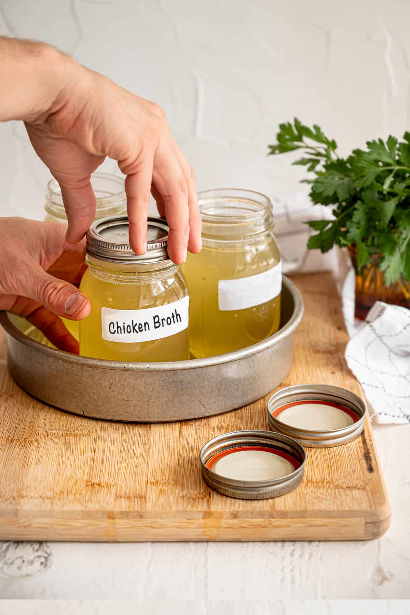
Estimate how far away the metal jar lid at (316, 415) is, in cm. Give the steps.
Opposite edges: (267, 414), (366, 414)
True span ≈ 7.9 cm
Apparent span = 366 - 267 = 99 px
Focal length ≈ 1210 px
Distance from the camera = focal length * true span / apparent span = 1210 * 7.9 / 99 = 96.6 cm
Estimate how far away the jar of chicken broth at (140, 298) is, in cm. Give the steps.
Opposite edges: (126, 216), (126, 362)
True span ≈ 11.3 cm
Apparent span = 362 - 216 = 146 px
Distance from the camera = focal length * true span / apparent span = 1210 * 11.3 / 146 = 93.7 cm
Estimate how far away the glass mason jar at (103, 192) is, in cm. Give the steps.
Opposite edges: (44, 202), (125, 192)
True span ≈ 7.2 cm
Apparent span = sqrt((125 - 44)^2 + (202 - 192)^2) = 82 px
Distance from the camera = focal length * true span / apparent span = 1210 * 7.2 / 82 = 106.2 cm
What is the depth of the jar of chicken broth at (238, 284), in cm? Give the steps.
Opposite edges: (225, 188), (239, 350)
True span ≈ 13.5 cm
Apparent span = sqrt((239 - 225)^2 + (350 - 188)^2) = 163 px
Distance from the camera = focal length * true span / apparent span = 1210 * 13.5 / 163 = 100.2 cm
